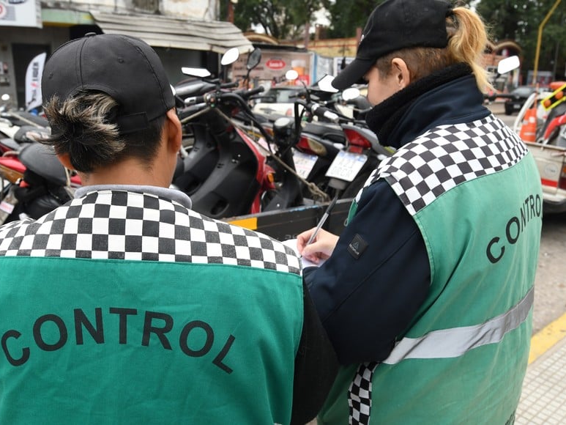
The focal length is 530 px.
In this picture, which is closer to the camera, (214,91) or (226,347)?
(226,347)

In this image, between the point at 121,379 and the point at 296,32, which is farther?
the point at 296,32

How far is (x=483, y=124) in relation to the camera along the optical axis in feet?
4.64

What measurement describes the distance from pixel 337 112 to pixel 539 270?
2.47 metres

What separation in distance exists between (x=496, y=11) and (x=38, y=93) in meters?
30.0

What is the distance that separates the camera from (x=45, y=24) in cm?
1302

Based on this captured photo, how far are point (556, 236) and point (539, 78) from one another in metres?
29.8

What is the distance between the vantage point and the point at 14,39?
496 inches

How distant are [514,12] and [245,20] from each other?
16.0 m

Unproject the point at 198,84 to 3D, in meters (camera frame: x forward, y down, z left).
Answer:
(4.61, -1.12, 0.74)

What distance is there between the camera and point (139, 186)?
3.29 feet

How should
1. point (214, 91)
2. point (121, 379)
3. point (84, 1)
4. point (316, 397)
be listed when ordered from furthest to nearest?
point (84, 1) > point (214, 91) > point (316, 397) > point (121, 379)

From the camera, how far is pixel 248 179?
4485 millimetres

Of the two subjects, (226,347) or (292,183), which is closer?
(226,347)

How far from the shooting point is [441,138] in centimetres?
132

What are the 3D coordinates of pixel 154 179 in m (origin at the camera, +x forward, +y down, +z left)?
(1.06, -0.07, 0.26)

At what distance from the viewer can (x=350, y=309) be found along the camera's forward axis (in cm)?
126

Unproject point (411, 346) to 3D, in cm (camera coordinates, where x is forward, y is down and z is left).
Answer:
(132, 34, -32)

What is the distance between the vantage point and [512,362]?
1524 millimetres

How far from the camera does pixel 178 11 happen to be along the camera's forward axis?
15.0 meters

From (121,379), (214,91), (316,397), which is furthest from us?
(214,91)

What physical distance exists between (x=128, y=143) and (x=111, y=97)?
91mm

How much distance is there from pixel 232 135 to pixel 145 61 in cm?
351
